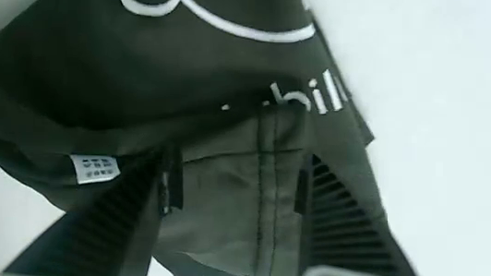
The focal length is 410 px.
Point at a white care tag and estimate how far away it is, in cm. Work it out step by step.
Position in the image: (91, 169)
Endpoints: (94, 155), (94, 182)
Size in the image = 182 − 155 = 27 px
True size ≈ 1.1 cm
Distance = focal length × true size ÷ size in the image = 410 × 1.1 ÷ 27 = 16.7 cm
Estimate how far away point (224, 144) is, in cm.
16.6
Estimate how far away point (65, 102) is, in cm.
16.8
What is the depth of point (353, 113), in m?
0.191
